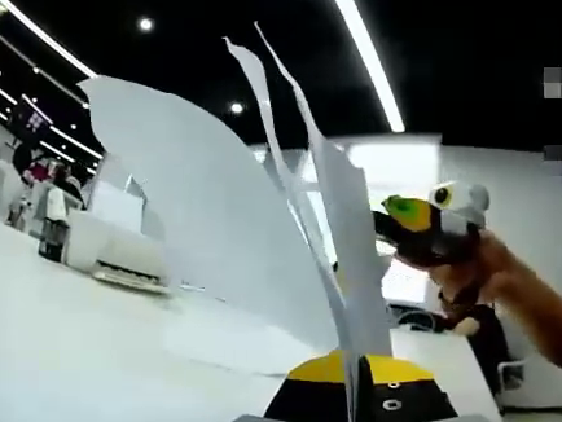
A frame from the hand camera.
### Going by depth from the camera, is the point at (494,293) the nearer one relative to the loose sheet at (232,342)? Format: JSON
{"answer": true}

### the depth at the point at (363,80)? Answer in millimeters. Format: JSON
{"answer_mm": 2634}

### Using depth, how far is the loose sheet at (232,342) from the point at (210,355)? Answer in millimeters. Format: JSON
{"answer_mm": 114}

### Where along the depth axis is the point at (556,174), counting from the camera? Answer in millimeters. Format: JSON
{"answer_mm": 1629}

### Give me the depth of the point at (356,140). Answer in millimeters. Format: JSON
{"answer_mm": 3198}

